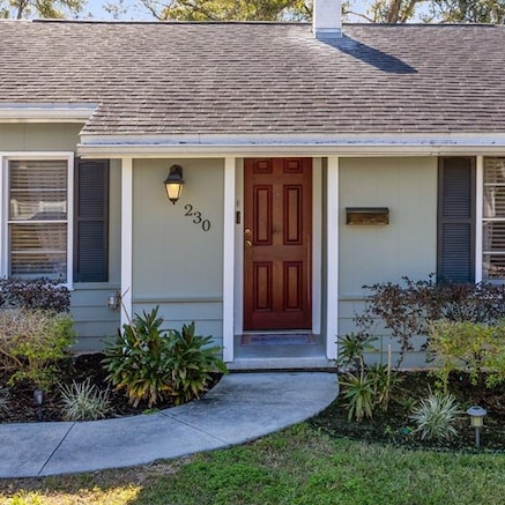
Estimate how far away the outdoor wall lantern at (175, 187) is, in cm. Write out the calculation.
Edges: (171, 165), (176, 203)
Physical span: about 40.0 cm
Apparent span = sqrt((176 - 171)^2 + (203 - 165)^2) = 38 px
Focal length: about 590 px
Depth = focal length * physical span / apparent span = 590 * 40.0 / 38 = 621.1 cm
